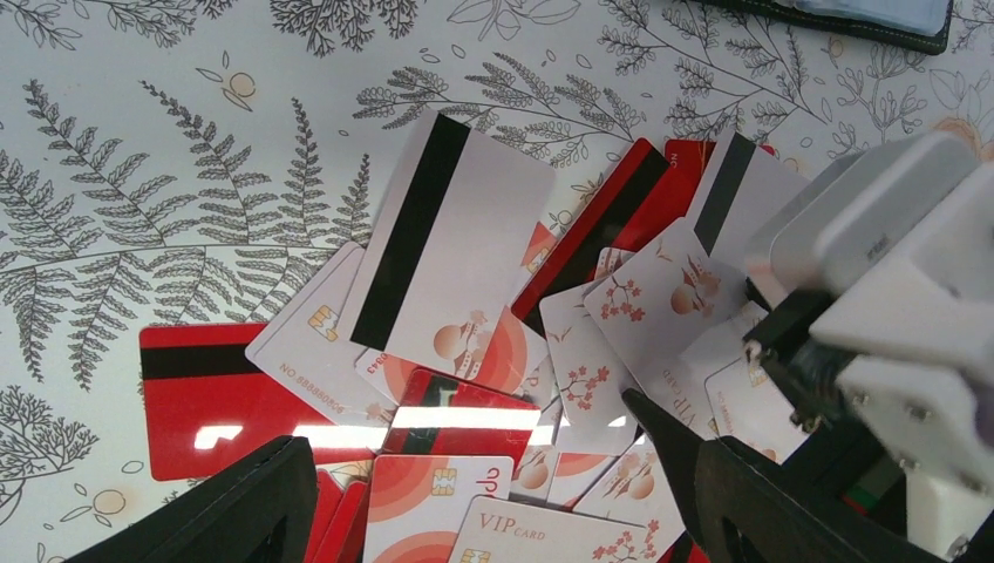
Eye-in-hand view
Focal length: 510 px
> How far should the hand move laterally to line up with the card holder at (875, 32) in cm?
right: 15.7
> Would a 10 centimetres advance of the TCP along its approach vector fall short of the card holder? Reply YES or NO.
YES
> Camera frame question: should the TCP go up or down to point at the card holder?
up
